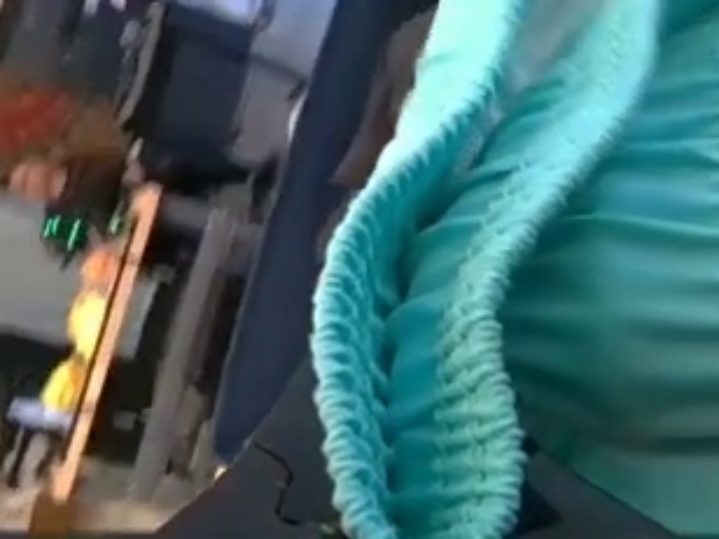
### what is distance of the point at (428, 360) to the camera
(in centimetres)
8.7

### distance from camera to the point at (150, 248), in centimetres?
288.4

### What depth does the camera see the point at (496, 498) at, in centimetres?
6.7

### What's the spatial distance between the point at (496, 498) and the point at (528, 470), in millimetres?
8

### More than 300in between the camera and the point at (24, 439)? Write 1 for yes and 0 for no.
0

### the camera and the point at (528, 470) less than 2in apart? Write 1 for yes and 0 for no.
0

